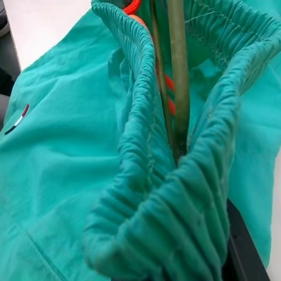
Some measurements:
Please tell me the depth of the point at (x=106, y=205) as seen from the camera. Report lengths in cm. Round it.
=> 6 cm.
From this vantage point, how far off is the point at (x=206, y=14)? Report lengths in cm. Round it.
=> 11 cm.
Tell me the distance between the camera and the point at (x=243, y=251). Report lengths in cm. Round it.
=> 6 cm.
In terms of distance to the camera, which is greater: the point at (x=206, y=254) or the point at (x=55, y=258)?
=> The point at (x=55, y=258).
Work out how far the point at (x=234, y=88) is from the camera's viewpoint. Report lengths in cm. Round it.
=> 6 cm.
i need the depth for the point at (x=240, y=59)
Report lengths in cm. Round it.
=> 7 cm.
